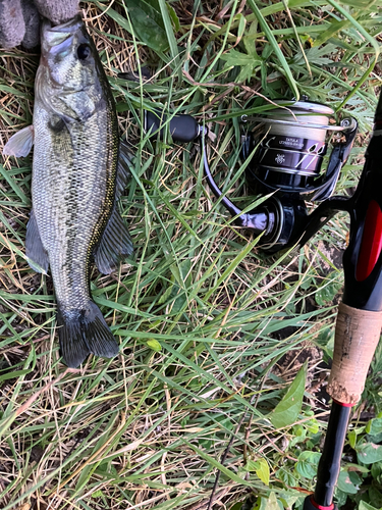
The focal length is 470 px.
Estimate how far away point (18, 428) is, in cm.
35.3
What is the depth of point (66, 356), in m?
0.351
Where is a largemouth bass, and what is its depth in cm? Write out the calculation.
Position in the image: (73, 186)
Edges: (67, 23), (83, 360)
Span in the image = √((83 - 67)² + (360 - 23)²) = 337 px
Physical span ≈ 23.5 cm
Distance from the camera = focal length × physical span / span in the image = 470 × 23.5 / 337 = 32.8 cm
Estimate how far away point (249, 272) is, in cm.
42.2
